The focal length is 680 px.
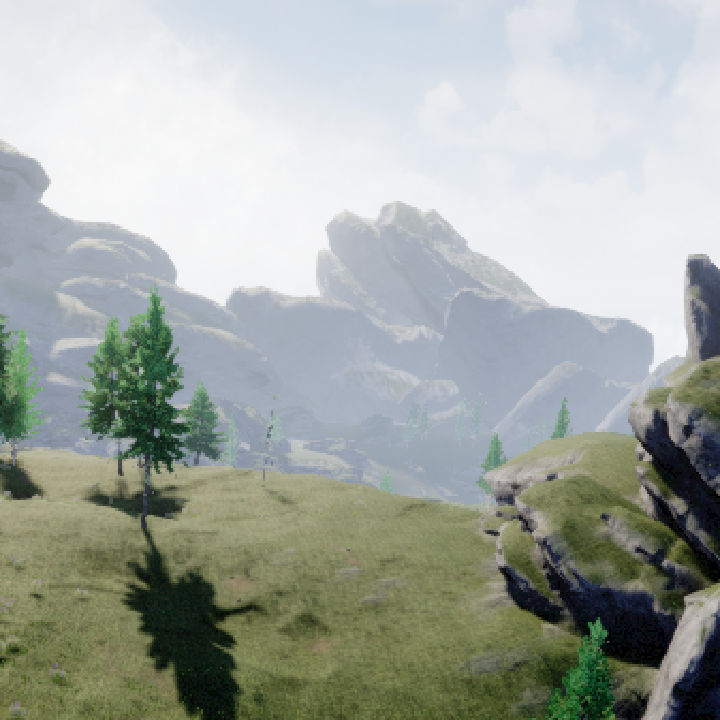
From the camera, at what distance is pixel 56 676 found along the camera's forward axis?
2795cm

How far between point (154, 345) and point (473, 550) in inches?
981

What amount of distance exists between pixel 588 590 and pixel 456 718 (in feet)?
33.9

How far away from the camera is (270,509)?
55.5 m

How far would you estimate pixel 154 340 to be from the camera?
44.2 metres

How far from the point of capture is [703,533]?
111ft

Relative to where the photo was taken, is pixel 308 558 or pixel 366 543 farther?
pixel 366 543

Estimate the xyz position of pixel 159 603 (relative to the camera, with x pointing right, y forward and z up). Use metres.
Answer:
(-10.84, 37.40, -13.56)

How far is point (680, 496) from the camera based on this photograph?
36.3 m

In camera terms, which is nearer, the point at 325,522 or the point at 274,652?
the point at 274,652

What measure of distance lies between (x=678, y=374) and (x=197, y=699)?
5982 cm

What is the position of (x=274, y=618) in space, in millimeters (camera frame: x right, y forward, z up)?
(-4851, 38225, -15017)

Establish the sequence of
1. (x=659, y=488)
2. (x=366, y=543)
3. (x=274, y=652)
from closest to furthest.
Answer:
(x=274, y=652) → (x=659, y=488) → (x=366, y=543)

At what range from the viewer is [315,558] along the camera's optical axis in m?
44.9

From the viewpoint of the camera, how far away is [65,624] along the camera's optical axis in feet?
108

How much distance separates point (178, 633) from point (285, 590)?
7769mm

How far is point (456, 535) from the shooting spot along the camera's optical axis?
50301 mm

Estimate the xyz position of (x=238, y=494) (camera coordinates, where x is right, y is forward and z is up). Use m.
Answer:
(-10.18, 59.55, -12.03)

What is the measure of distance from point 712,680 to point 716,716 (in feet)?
5.47

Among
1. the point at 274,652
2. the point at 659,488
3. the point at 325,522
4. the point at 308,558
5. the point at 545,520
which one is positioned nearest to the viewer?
the point at 274,652

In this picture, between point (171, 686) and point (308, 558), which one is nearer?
point (171, 686)

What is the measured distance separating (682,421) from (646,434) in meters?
4.48

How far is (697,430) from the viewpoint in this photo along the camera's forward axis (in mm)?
33363
